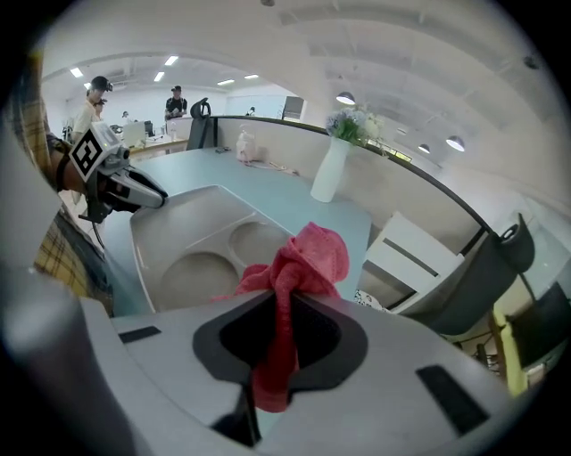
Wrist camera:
* **the point at x=227, y=188 to the point at x=269, y=237 dist (millimeters):** 343
* **farther target (the point at x=231, y=127, the point at x=227, y=188):** point at x=231, y=127
* **estimated depth of the point at x=179, y=147 (millimeters):** 1171
* **range to the point at x=336, y=166 (millimeters):** 432
